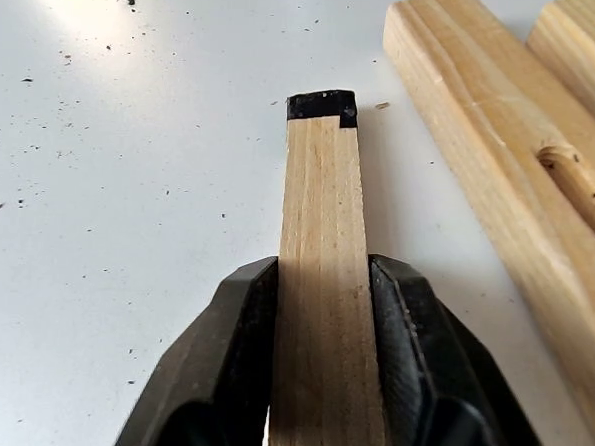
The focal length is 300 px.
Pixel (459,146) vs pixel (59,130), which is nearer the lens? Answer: Pixel (459,146) is nearer the lens.
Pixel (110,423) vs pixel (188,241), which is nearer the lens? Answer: Pixel (110,423) is nearer the lens.
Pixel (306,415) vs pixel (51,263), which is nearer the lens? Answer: Pixel (306,415) is nearer the lens.
